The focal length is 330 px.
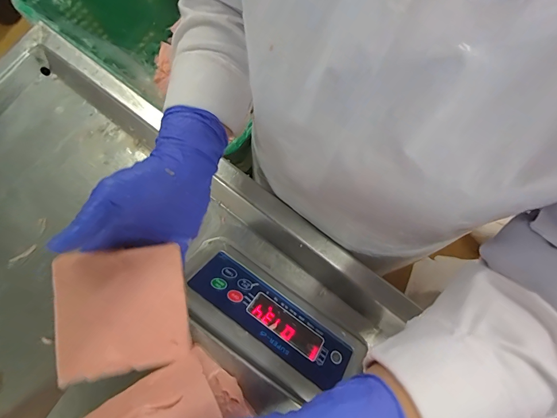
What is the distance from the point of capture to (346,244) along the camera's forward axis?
0.414 m

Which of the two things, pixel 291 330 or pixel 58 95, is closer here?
pixel 291 330

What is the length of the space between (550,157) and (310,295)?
0.316 metres

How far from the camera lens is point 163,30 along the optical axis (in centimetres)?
87.4

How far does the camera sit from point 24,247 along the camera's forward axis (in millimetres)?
457

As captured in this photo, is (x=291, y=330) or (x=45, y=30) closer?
(x=291, y=330)

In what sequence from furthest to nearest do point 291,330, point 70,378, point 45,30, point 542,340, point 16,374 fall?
point 45,30
point 16,374
point 291,330
point 70,378
point 542,340

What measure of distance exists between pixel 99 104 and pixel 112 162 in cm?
9.4

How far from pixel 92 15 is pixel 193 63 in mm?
663

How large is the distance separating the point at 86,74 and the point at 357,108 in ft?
1.510

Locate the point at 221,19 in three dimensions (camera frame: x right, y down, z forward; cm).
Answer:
(-5.1, -17.0, 29.7)

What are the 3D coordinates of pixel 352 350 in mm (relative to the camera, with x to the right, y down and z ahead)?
(81, 155, 362)

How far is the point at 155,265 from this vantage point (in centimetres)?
25.8

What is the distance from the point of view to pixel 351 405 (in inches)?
6.69

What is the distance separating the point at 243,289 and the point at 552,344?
0.266 metres

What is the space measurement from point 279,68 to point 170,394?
0.232 meters

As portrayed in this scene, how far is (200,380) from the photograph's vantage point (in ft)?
0.735

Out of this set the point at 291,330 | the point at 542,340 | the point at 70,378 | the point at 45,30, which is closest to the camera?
the point at 542,340

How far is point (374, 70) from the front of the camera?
0.552 ft

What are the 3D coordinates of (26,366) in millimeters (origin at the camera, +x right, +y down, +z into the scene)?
(-326, 204, 427)

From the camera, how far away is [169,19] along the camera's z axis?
881 millimetres

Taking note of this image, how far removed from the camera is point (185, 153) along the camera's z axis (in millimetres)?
270

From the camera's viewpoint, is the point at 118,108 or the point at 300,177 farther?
the point at 118,108
